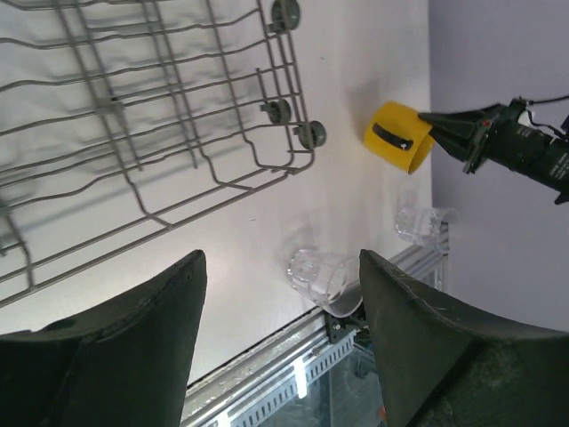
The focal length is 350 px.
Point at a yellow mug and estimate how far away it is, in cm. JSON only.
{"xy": [397, 137], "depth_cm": 48.4}
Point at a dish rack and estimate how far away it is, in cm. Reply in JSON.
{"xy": [135, 131], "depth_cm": 34.4}
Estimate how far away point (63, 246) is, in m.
0.319
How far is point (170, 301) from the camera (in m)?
0.100
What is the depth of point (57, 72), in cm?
29.6
